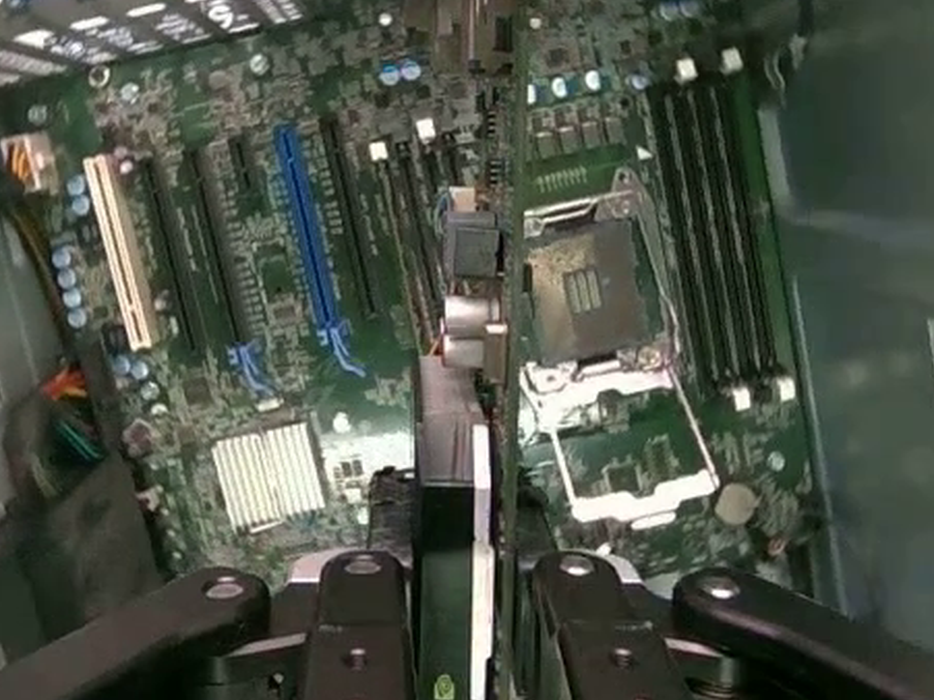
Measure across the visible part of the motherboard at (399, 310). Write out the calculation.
Actual size ≈ 30.2 cm
Edges: (117, 384), (769, 215)
Apparent size = √((769 − 117)² + (384 − 215)²) = 674 px
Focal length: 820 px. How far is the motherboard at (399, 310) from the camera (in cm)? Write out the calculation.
Depth = focal length × actual size ÷ apparent size = 820 × 30.2 ÷ 674 = 36.7 cm
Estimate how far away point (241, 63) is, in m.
0.358
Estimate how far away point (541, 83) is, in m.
0.360
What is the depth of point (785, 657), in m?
0.089
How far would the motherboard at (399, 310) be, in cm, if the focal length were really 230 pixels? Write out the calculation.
Depth = focal length × actual size ÷ apparent size = 230 × 30.2 ÷ 674 = 10.3 cm
